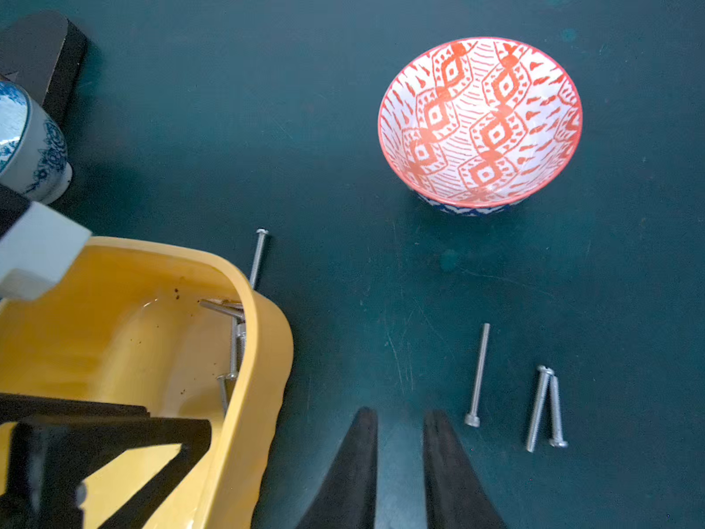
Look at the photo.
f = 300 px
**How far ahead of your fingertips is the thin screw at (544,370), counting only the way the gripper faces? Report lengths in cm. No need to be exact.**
7

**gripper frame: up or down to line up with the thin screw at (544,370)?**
down

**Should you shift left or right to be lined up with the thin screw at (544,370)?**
right

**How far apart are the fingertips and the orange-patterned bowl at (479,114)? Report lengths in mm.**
213

